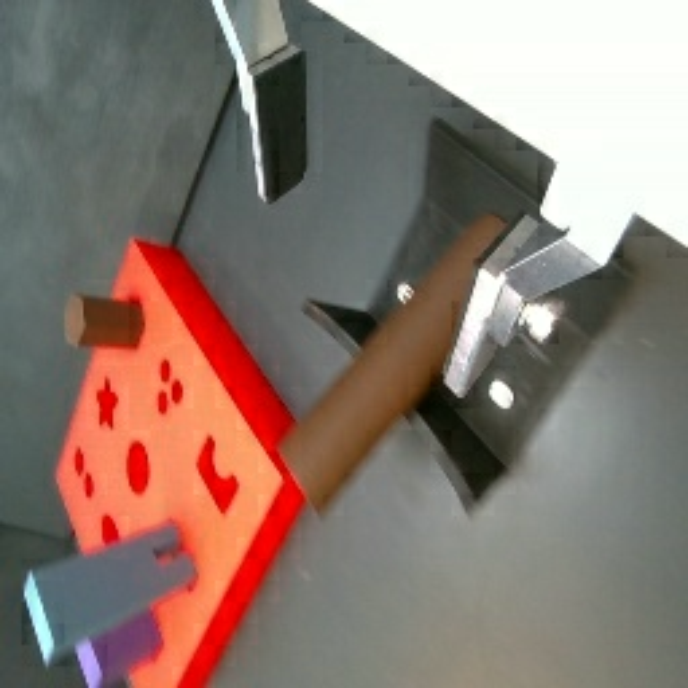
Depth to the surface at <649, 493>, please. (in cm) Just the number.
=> 21.0
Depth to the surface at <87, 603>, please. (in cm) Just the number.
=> 26.2
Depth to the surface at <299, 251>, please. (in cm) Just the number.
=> 33.5
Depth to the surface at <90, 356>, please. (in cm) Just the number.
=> 44.4
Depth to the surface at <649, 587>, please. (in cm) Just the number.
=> 20.9
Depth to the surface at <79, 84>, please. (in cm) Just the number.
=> 35.6
